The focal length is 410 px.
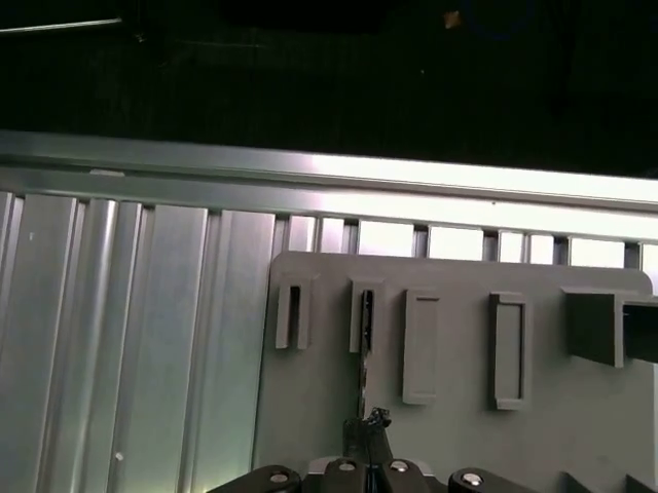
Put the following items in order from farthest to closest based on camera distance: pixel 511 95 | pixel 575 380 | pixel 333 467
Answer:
pixel 511 95 > pixel 575 380 > pixel 333 467

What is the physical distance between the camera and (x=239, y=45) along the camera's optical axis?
1.08 meters

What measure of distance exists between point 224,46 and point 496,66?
2.369 ft

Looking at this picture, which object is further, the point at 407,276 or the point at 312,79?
the point at 312,79

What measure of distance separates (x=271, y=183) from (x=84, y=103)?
3.651ft

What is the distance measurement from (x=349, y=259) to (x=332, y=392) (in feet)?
0.24

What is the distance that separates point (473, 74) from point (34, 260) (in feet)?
3.63

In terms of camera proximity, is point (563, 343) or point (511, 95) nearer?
point (563, 343)

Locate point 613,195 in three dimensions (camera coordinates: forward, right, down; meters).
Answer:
(0.230, 0.163, -0.032)

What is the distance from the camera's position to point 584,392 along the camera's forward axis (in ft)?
0.71

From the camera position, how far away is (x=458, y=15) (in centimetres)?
108.6

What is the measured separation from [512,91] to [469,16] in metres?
0.24

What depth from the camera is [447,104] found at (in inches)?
41.76

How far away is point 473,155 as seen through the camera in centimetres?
105.1

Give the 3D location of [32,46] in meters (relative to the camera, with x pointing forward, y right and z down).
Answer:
(1.094, -0.801, -0.558)

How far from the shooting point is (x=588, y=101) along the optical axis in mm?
1055

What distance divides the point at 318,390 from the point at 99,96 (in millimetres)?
1166

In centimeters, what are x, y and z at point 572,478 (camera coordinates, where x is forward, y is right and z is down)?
(20.7, 12.6, 11.6)

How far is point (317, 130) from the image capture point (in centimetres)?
105.9

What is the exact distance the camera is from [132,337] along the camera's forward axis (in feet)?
0.75

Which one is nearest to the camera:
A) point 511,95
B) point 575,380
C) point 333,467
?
point 333,467

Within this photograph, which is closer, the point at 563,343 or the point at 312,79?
the point at 563,343

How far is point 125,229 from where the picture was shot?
0.766 ft
